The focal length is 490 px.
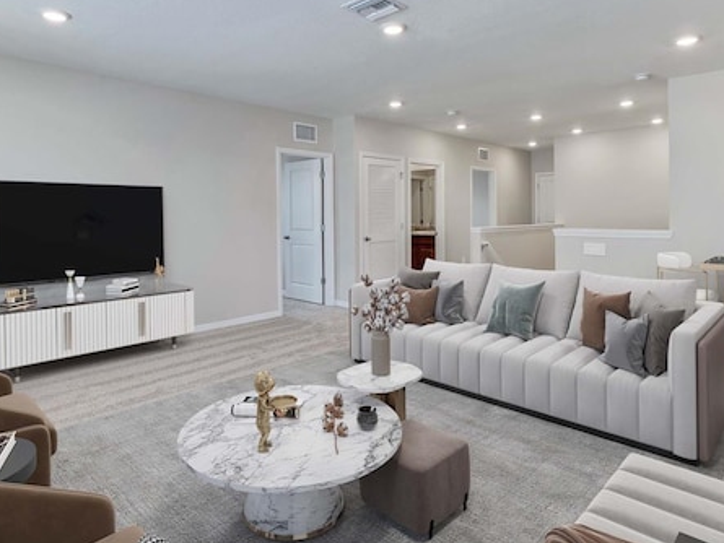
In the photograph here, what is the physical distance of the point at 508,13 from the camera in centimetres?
329

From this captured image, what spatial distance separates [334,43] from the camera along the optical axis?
381 centimetres

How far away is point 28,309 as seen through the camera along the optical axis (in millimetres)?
3879

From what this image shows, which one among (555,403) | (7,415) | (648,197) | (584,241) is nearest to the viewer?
(7,415)

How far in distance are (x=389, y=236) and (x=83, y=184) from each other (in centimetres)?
407

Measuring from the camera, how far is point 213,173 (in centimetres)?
551

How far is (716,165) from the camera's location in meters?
4.75

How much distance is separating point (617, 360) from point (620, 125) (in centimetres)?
582

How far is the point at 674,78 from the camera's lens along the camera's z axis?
4.89 m

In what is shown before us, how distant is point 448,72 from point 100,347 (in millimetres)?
4062

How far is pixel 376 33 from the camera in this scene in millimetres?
3624

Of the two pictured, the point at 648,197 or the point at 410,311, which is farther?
the point at 648,197

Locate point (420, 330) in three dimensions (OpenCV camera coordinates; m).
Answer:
(0.46, 0.47, 3.85)

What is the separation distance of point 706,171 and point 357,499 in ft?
15.4

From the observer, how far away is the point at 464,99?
571 centimetres

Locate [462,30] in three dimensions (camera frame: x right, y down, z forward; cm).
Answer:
(74, -177, 357)

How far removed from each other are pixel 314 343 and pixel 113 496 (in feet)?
9.20

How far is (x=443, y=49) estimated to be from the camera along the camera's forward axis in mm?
3999

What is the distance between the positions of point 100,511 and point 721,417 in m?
3.10

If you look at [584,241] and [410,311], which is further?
[584,241]

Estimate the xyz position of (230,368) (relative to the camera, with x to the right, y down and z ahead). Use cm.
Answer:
(-113, 83, 418)

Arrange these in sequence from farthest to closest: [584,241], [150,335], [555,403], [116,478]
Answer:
[584,241]
[150,335]
[555,403]
[116,478]

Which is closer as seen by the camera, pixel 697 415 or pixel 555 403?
pixel 697 415
